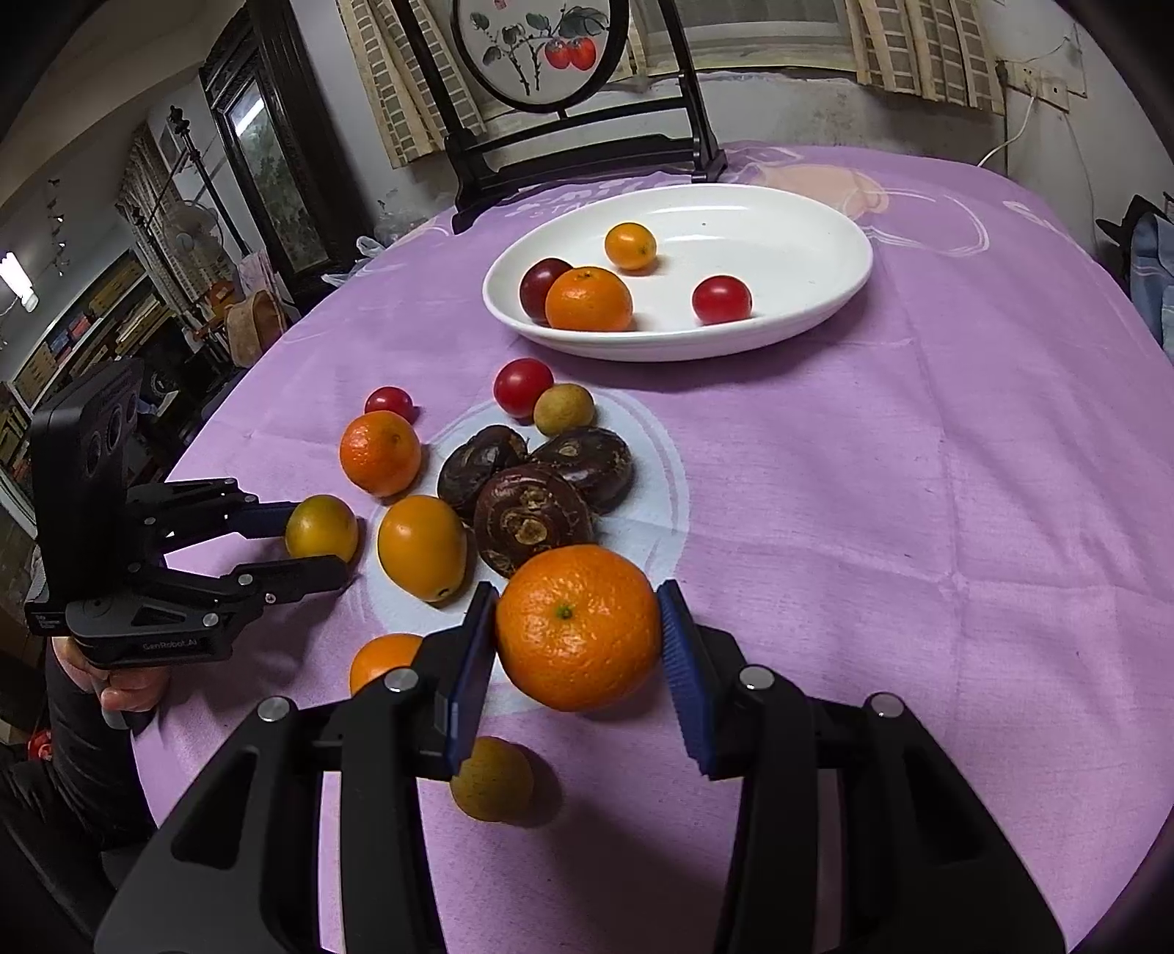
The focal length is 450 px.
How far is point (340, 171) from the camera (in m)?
1.163
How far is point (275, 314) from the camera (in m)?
1.478
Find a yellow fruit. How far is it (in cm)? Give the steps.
Pixel: (422, 544)
Edge pixels: (421, 495), (421, 599)
Size in the image = 599 - 495 = 104 px
True size ~ 3.9 cm
Distance = focal length * true size / size in the image = 450 * 3.9 / 104 = 16.9 cm
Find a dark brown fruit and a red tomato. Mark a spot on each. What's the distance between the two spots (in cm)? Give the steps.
Dark brown fruit: pixel (527, 511), depth ~ 14.9 cm
Red tomato: pixel (523, 379), depth ~ 21.5 cm
Gap in the image plane ~ 6.1 cm
Depth gap = 21.5 - 14.9 = 6.6 cm
Straight-line distance = sqrt(gap in the image plane**2 + depth gap**2) = sqrt(6.1**2 + 6.6**2) = 9.0 cm
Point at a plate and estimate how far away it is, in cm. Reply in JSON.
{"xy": [800, 256], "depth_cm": 25.5}
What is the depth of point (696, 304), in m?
0.214
